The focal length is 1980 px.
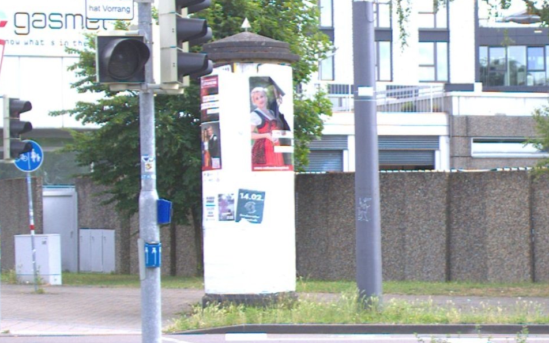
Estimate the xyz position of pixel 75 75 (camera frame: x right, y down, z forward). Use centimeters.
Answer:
(-532, -254, 5306)

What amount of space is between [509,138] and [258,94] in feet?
108

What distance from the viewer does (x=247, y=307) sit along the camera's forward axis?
85.1 ft

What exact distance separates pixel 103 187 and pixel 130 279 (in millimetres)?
8659

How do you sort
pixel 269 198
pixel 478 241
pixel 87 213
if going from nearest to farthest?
pixel 269 198 → pixel 478 241 → pixel 87 213

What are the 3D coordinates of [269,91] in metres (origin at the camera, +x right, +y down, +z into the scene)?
(-0.08, -1.22, 30.31)

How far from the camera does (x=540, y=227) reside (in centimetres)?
3980

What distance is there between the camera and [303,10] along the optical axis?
41.9 m

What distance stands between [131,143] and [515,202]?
897cm

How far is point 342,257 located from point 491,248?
3.82 meters

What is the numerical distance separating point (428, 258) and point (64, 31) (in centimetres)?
1553

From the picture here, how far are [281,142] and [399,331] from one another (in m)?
6.01

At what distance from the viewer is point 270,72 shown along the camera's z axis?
30333mm

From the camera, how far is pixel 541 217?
39761 millimetres

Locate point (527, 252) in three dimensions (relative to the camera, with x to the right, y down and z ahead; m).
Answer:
(5.12, 1.64, 39.89)

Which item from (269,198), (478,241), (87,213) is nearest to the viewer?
(269,198)

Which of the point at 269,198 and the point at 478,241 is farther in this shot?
the point at 478,241

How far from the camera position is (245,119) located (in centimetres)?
3032

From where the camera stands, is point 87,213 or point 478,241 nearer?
point 478,241

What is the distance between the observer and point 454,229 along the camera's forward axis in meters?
41.0

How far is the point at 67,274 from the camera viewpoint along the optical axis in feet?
135

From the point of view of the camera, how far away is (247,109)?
30.3 m
